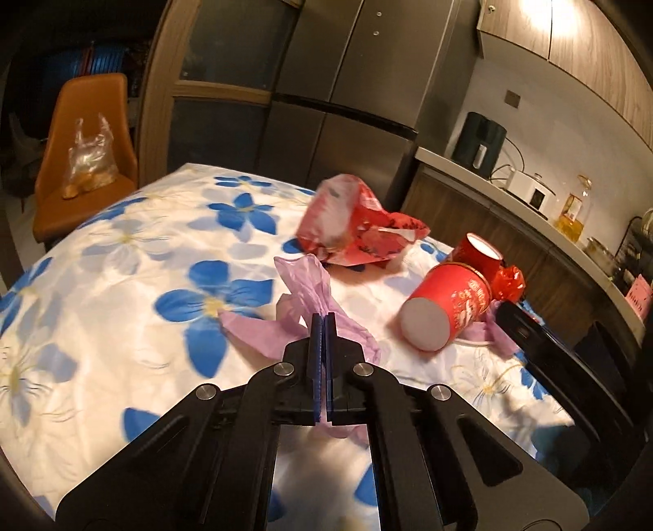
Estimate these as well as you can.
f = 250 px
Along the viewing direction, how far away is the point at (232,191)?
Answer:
351 millimeters
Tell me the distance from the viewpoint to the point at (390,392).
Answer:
67 millimeters
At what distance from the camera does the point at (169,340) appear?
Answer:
132 millimeters
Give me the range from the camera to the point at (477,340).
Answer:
225 millimeters
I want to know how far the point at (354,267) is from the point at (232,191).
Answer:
218 millimeters
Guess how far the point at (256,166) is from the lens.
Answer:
1196 millimeters
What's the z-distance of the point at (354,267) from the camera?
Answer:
277 millimeters
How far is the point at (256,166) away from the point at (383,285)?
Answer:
1140 millimeters
